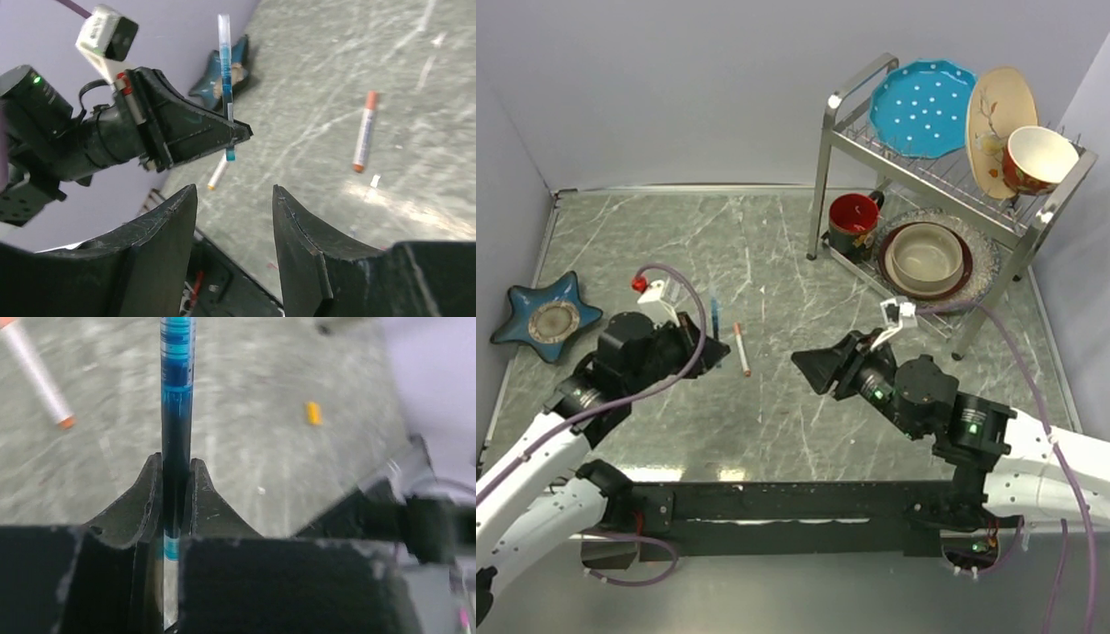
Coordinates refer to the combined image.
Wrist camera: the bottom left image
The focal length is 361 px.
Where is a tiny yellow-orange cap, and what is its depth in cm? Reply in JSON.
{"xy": [314, 413], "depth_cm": 50.9}
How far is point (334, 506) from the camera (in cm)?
51.9
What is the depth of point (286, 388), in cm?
49.0
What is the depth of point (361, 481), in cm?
57.4
